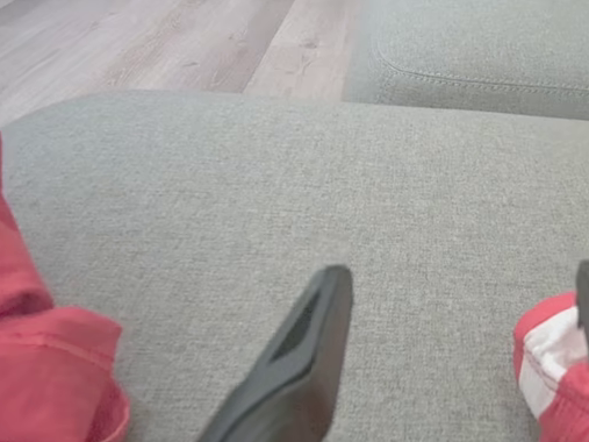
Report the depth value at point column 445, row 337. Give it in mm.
Approximately 214 mm
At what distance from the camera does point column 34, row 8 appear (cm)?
Approximately 175.6 cm
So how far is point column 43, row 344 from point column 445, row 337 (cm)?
Approximately 12.9 cm
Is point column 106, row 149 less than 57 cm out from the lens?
Yes
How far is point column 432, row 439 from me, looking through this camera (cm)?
Approximately 18.2 cm
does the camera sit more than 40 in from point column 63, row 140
No
